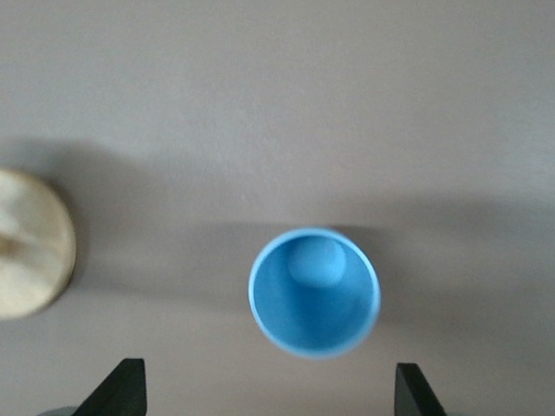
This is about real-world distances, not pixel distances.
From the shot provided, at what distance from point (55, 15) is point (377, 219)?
31.4cm

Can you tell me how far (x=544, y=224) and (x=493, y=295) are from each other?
0.070m

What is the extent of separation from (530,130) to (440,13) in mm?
116

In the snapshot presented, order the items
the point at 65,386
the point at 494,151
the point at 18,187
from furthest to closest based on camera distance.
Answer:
the point at 65,386 > the point at 18,187 > the point at 494,151

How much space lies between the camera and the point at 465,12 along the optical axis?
1.072ft

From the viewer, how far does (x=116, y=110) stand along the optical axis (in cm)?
36.3

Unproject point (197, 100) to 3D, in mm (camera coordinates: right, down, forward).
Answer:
(-65, -88, 355)

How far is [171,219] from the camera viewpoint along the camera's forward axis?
0.365 m

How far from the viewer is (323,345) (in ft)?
0.874

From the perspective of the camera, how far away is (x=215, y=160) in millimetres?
357

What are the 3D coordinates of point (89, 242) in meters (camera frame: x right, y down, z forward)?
(-0.164, 0.030, 0.375)

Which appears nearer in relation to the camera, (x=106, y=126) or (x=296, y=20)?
(x=296, y=20)

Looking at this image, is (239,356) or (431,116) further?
(239,356)

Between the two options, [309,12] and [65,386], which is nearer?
[309,12]

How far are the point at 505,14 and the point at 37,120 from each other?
39.0 centimetres

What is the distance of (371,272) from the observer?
27.0 centimetres

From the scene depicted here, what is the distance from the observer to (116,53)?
360 millimetres

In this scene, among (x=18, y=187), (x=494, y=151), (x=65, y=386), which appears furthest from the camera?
(x=65, y=386)

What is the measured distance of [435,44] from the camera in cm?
33.1

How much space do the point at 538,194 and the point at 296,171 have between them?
19.6 cm

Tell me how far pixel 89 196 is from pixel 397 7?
0.298 m

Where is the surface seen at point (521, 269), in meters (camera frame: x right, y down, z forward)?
(0.201, 0.051, 0.336)

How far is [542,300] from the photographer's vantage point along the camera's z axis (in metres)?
0.336
